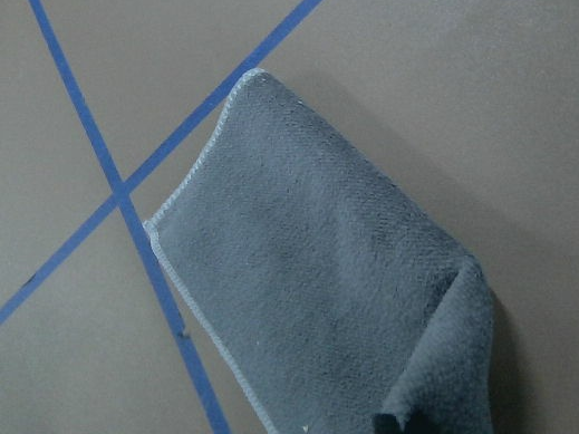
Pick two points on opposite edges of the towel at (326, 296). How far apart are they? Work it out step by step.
Real size: about 12.6 cm
Opposite edges: (243, 388), (412, 203)
Apparent size = sqrt((412 - 243)^2 + (388 - 203)^2) = 251 px
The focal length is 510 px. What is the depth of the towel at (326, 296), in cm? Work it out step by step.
Distance from the camera = focal length * real size / apparent size = 510 * 12.6 / 251 = 25.6 cm
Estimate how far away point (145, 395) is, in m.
0.286
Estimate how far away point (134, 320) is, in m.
0.302
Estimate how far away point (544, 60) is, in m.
0.231
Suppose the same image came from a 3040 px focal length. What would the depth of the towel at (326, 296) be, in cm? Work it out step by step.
Distance from the camera = focal length * real size / apparent size = 3040 * 12.6 / 251 = 152.6 cm
